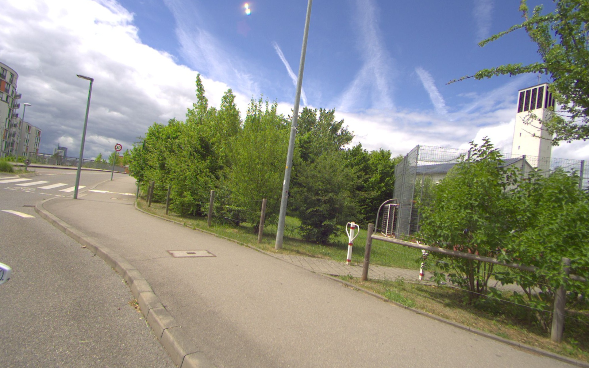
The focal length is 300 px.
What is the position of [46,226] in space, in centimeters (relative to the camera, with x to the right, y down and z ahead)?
(-598, 78, 727)

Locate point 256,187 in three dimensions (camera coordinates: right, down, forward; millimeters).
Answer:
(-1109, -129, 8428)

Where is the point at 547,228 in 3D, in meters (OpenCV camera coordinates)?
(3.87, 0.54, 4.66)

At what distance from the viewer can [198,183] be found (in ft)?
35.9

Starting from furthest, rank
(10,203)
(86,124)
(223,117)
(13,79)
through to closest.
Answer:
(13,79), (223,117), (86,124), (10,203)

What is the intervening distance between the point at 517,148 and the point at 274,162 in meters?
88.8

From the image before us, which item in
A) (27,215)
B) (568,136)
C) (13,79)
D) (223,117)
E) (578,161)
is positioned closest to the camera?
(568,136)

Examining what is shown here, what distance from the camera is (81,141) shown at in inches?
504

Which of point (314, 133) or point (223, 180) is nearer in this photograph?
point (223, 180)

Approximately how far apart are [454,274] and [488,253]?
140 inches

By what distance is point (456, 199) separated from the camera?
18.2 feet

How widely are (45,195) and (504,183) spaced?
17.1m

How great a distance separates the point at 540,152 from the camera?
2818 inches

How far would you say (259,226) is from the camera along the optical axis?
931 cm

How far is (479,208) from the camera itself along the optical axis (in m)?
5.13

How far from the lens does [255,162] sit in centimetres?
925

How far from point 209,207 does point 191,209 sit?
131 centimetres

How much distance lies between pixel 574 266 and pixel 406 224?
12995mm

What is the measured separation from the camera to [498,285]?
23.3 ft

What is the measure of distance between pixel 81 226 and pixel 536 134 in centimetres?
1000

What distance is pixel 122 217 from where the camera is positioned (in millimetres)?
9271

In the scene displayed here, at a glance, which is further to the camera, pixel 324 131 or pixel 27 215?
pixel 324 131

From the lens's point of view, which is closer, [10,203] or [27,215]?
[27,215]
